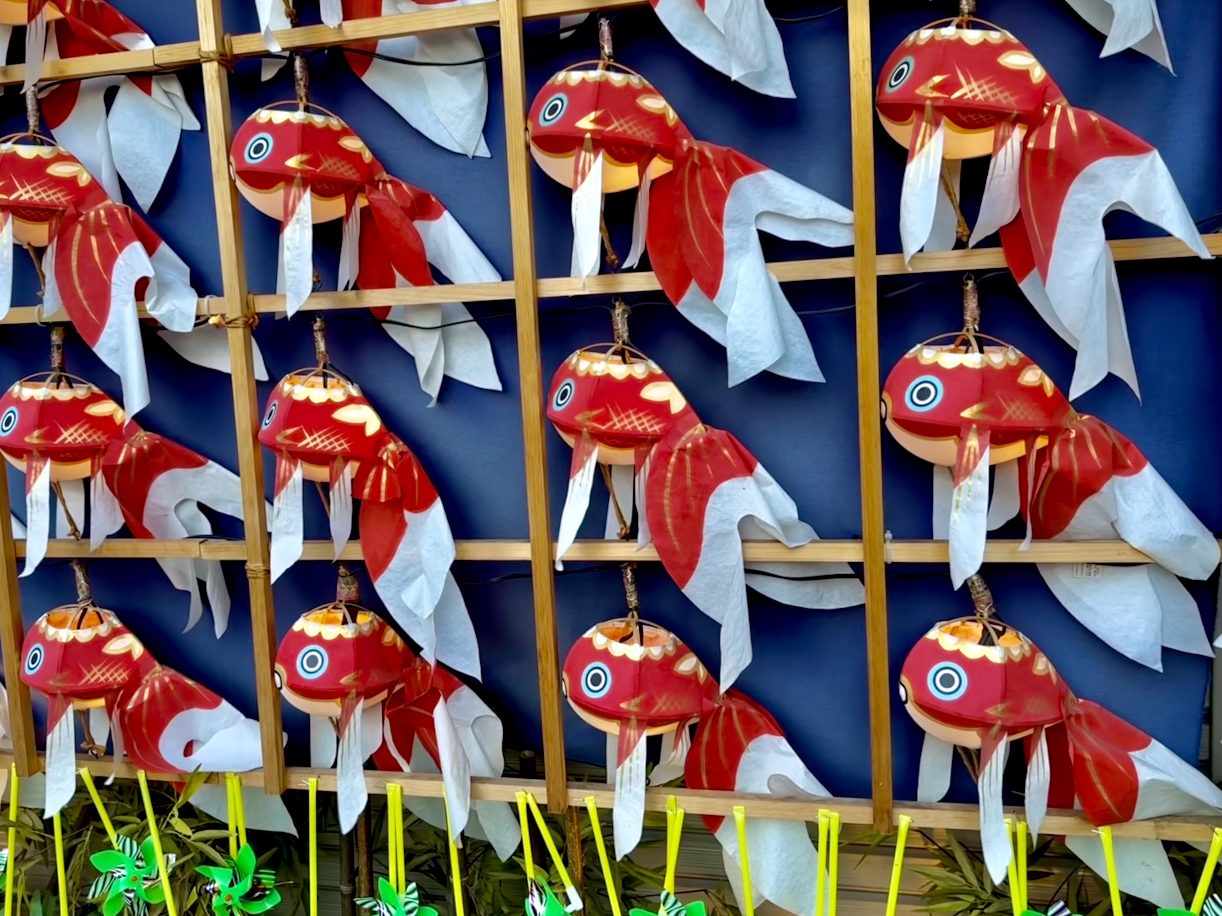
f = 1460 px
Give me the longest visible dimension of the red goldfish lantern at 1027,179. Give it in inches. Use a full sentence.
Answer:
The estimated length of the red goldfish lantern at 1027,179 is 16.5 in.
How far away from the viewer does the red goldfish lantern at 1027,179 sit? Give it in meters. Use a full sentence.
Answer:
The distance from the camera to the red goldfish lantern at 1027,179 is 1.453 m.
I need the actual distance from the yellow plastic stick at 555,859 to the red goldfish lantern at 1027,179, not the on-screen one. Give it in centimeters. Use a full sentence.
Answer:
The distance of the yellow plastic stick at 555,859 from the red goldfish lantern at 1027,179 is about 87.8 cm.
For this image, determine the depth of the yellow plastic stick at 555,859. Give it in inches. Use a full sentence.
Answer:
Measured from the camera, the yellow plastic stick at 555,859 is 63.2 in away.
